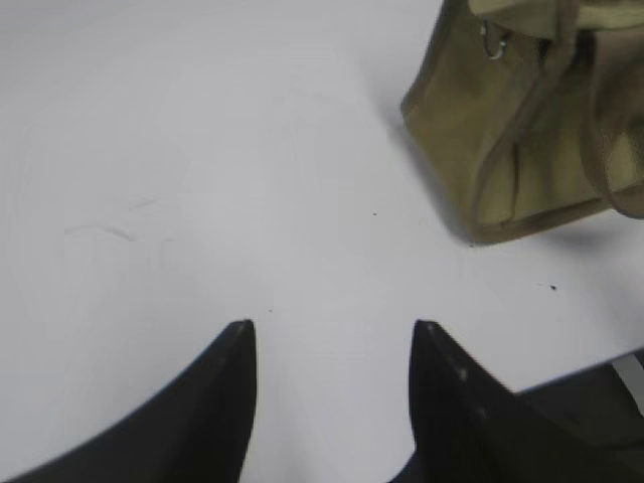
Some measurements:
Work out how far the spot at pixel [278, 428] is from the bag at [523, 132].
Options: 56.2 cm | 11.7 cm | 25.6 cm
25.6 cm
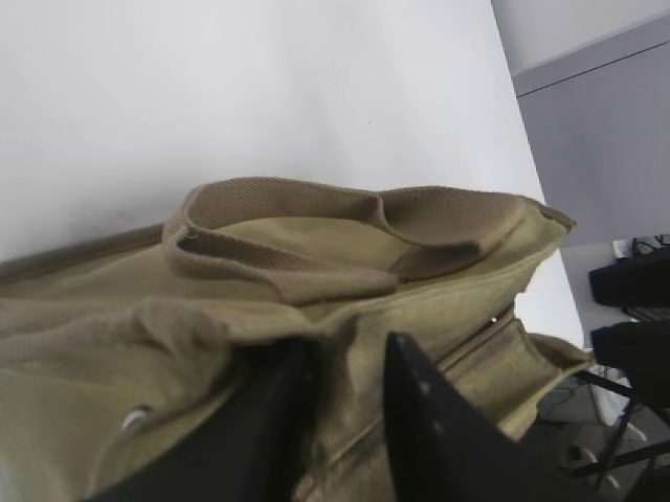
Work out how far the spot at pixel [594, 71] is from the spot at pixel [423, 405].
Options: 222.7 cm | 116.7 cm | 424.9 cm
116.7 cm
